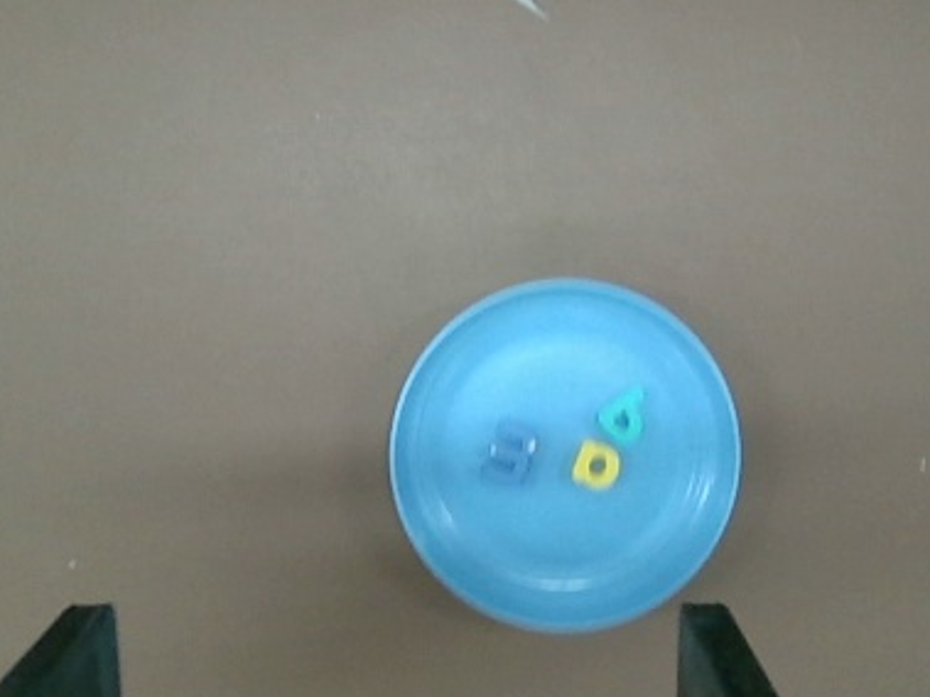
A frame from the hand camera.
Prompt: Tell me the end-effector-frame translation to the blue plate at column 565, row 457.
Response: Right 7.0 centimeters, down 8.3 centimeters and forward 38.2 centimeters

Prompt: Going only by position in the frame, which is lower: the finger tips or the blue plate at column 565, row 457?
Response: The finger tips

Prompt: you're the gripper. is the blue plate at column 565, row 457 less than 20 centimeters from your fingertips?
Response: No

